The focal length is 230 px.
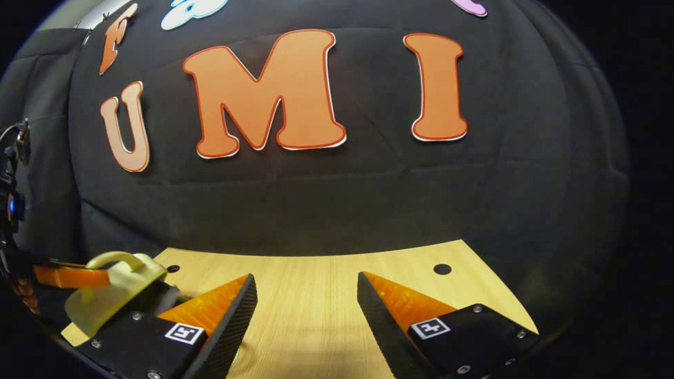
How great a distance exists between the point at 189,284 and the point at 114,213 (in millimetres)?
441

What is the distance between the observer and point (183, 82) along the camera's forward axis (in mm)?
376

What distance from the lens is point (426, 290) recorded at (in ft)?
1.615

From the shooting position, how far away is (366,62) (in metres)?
0.395

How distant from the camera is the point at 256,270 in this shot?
582mm

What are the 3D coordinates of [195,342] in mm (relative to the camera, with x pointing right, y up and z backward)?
(-50, -67, -53)

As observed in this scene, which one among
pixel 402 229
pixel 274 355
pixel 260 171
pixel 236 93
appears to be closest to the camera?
pixel 274 355

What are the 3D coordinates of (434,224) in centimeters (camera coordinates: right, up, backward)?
(28.5, -11.0, -60.4)

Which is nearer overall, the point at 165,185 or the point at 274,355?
the point at 274,355

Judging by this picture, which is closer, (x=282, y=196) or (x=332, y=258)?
(x=282, y=196)

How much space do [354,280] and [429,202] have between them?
0.301 m

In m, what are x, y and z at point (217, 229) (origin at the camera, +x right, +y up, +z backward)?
(-0.334, -0.129, -0.566)

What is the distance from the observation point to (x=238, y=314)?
95 mm

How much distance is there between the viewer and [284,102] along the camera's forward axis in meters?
0.414

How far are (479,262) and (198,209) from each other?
2.800 feet

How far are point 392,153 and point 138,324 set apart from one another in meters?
0.512

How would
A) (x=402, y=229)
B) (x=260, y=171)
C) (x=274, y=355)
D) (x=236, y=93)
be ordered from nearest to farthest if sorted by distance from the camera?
1. (x=274, y=355)
2. (x=236, y=93)
3. (x=260, y=171)
4. (x=402, y=229)

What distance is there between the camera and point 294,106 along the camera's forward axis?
423 mm

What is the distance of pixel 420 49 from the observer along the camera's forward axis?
1.263ft

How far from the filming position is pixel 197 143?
0.446 metres

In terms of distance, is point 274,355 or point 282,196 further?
point 282,196

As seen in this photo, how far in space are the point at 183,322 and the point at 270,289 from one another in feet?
1.640

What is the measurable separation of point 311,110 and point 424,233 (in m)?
0.480
